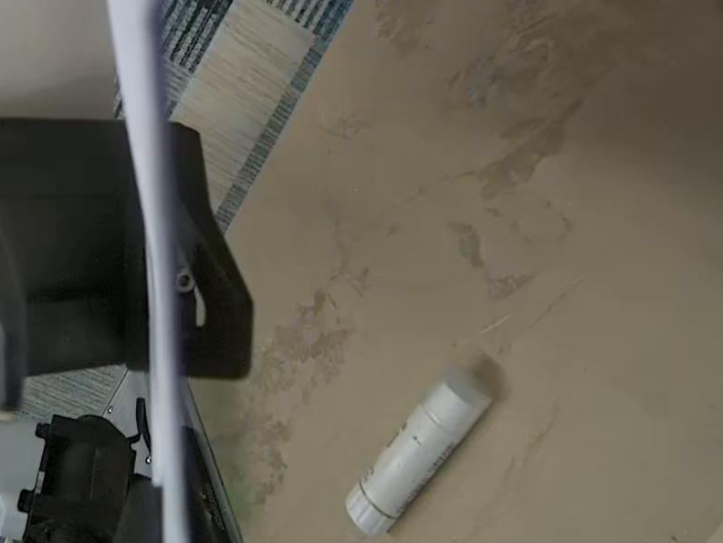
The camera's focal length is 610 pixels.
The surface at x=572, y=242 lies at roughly 36.9 cm from the camera.
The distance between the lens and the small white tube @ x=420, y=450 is 36.6 cm.
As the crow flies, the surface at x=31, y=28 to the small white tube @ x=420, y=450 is 28.9 cm.
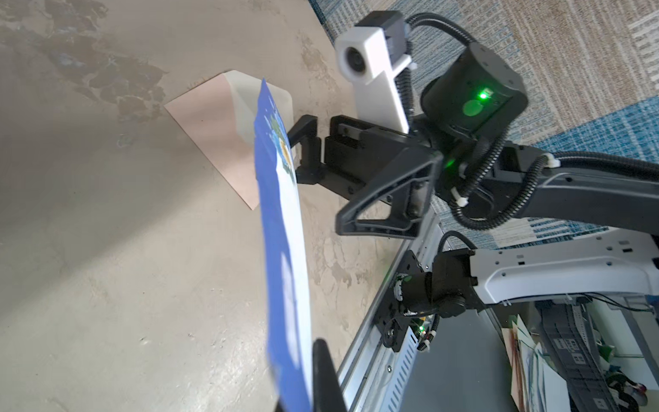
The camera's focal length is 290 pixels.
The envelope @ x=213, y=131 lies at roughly 37.0 cm from the camera.
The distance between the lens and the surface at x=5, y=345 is 19.7 cm.
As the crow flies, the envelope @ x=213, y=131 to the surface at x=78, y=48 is 15.5 cm.
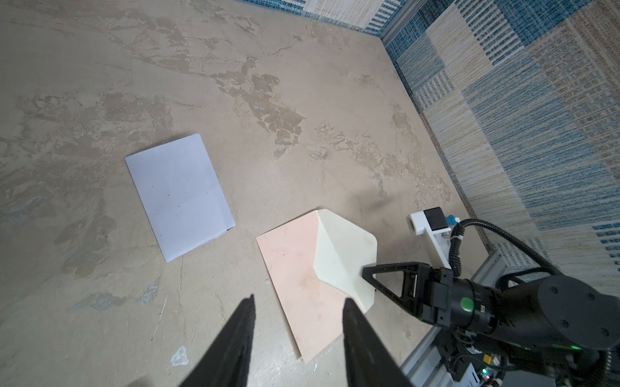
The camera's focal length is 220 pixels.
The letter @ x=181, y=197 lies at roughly 26.8 cm from the camera.
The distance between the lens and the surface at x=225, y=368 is 6.2 cm.
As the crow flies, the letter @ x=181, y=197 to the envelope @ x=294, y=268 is 17.8 cm.
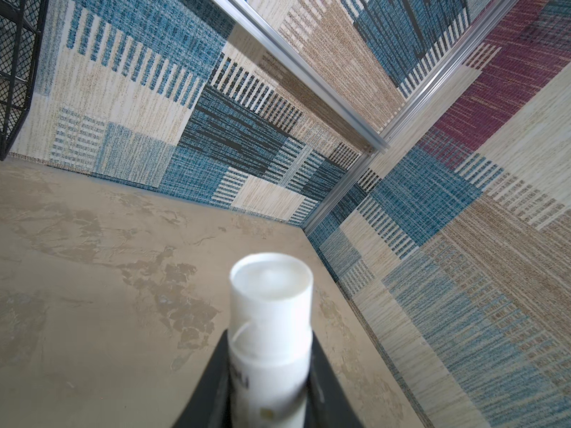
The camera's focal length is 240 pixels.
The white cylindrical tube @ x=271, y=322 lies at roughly 6.3 cm from the camera.
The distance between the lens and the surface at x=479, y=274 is 59.6 cm.
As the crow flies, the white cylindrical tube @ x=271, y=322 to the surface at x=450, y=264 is 71.5 cm.
